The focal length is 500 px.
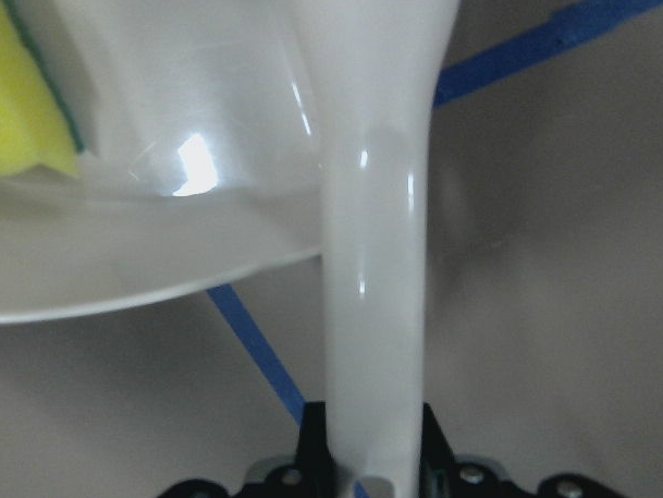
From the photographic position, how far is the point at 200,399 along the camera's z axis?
22.0 centimetres

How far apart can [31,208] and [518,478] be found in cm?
23.7

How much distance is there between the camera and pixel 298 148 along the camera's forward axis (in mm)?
155

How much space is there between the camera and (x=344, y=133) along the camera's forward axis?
104 millimetres

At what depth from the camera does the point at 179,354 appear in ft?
0.682

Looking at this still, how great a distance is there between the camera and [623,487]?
24.2 cm

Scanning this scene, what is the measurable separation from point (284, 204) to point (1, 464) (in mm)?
205

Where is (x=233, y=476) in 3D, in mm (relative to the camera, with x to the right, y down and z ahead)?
(-48, 111, 245)

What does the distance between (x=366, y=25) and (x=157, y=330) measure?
0.151 meters

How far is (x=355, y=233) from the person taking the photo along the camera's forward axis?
0.353 ft

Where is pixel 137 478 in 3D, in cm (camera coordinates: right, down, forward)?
(-9.5, 11.3, 24.7)

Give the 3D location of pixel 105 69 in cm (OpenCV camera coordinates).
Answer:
(-6.6, -5.2, 14.6)

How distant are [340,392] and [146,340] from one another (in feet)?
0.383

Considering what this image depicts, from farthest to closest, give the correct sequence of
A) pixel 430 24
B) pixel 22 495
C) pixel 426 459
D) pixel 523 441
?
pixel 22 495 → pixel 523 441 → pixel 426 459 → pixel 430 24

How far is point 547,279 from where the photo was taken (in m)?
0.186

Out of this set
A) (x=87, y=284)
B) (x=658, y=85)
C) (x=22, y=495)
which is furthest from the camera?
(x=22, y=495)

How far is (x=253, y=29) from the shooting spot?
14.1 centimetres

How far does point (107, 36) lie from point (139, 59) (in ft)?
0.034

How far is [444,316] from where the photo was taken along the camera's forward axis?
195mm

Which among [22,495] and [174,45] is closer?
[174,45]

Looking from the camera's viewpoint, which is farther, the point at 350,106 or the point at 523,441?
the point at 523,441

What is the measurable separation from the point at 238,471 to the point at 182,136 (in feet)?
0.548

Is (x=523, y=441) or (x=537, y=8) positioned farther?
(x=523, y=441)
